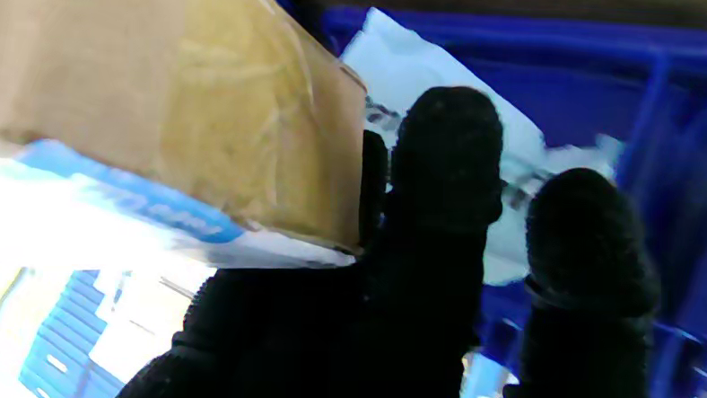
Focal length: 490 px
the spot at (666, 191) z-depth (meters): 0.19
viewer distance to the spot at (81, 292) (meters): 0.57
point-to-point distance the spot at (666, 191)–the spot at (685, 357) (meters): 0.05
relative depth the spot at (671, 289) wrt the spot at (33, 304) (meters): -0.41
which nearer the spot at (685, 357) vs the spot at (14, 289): spot at (685, 357)
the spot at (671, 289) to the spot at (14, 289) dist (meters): 0.70
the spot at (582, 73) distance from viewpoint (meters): 0.21
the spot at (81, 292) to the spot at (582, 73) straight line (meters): 0.58
